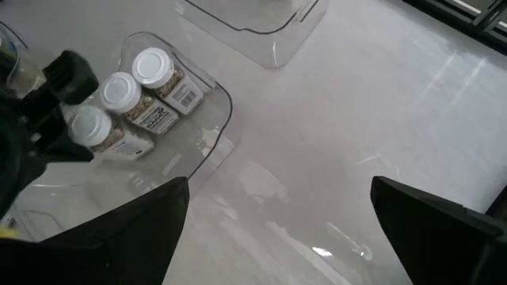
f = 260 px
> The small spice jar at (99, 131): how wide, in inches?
2 in
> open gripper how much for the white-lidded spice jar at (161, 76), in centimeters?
4 cm
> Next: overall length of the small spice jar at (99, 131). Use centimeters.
10 cm
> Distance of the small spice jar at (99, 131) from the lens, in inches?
11 in
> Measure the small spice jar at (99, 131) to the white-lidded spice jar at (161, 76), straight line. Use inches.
4 in
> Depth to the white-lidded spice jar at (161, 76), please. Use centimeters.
28 cm
